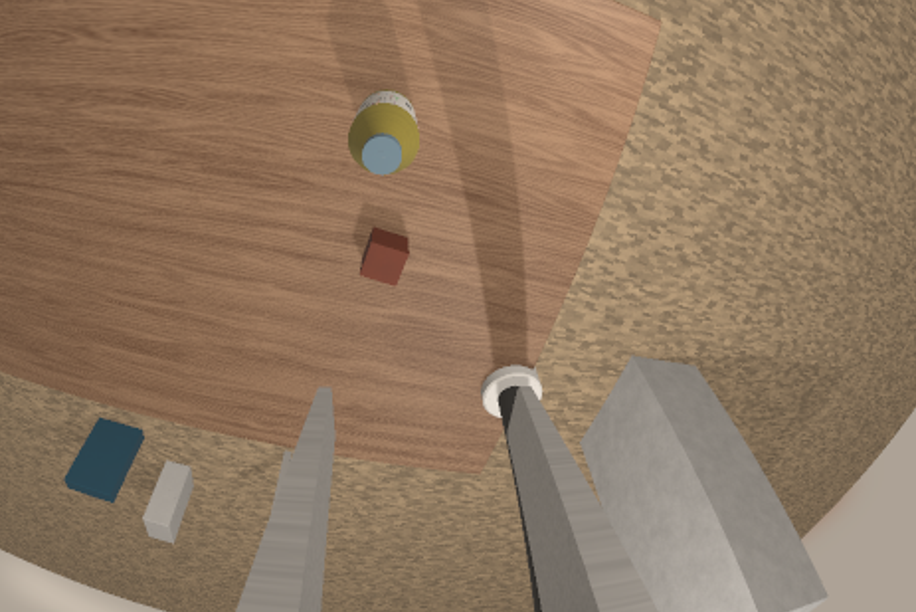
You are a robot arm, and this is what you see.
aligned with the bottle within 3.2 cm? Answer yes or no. yes
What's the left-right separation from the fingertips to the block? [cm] 1.1 to the left
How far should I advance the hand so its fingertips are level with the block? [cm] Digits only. 40.4
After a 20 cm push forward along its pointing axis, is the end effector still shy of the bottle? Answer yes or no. yes
